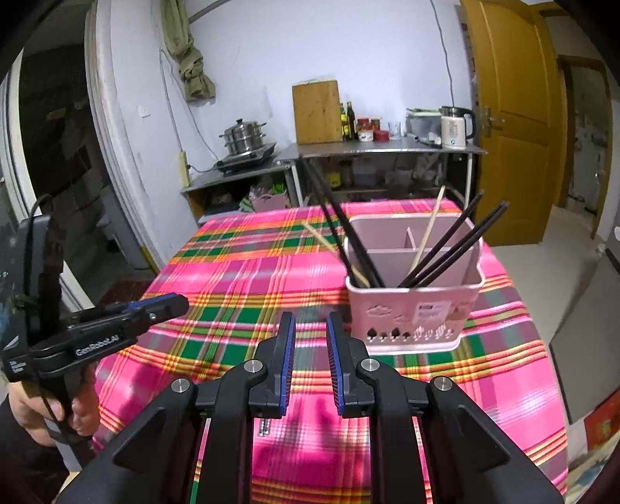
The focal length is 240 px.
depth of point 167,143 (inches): 45.7
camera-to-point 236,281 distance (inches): 17.3
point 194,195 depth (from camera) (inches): 56.5
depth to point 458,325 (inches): 9.2
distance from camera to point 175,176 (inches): 50.3
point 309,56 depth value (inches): 45.8
